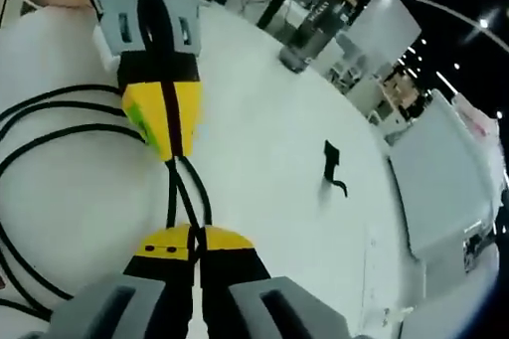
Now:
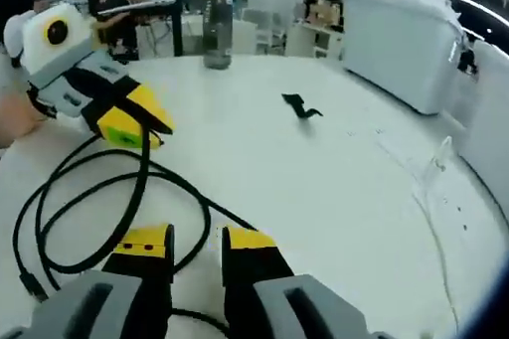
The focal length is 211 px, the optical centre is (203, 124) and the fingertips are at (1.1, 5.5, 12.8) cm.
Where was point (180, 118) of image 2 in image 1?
[221, 93]
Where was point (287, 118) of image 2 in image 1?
[315, 171]
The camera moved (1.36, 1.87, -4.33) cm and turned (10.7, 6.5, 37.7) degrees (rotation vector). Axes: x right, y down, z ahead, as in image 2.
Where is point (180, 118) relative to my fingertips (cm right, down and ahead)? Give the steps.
In image 1: (221, 93)
Lens distortion: small
Corrected for the turn = (221, 93) rotated by (-10.7, -6.5, -37.7) degrees = (189, 133)
Shift in y = 133 - 118 = 15 px
Pixels from centre = 133 - 124 = 9 px
Depth = (focal length * move down - pixels from centre * move ahead) / shift = (211 * 1.87 - 9 * (-4.33)) / 15 = (394.57 - (-38.97)) / 15 = 433.54 / 15 = 28.9 cm
Right of the camera = (x - centre x) * depth / focal length = (180 - 203) * 28.9 / 211 = -3.2 cm
Down from the camera = (y - centre y) * depth / focal length = (118 - 124) * 28.9 / 211 = -0.8 cm
From the fingertips = (right, down, depth) - fingertips = (-3.2, -0.8, 28.9) - (1.1, 5.5, 12.8) = (-4.3, -6.3, 16.1) cm
Between the fingers? no
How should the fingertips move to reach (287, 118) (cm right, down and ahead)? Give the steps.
In image 1: (315, 171)
Lens distortion: too large to triangulate
Depth by eye ~ 29.9 cm
Right of the camera ~ 12.7 cm
Down from the camera ~ -0.9 cm
From the fingertips = (right, down, depth) - fingertips = (12.7, -0.9, 29.9) - (1.1, 5.5, 12.8) = (11.6, -6.4, 17.1) cm
Between the fingers? no
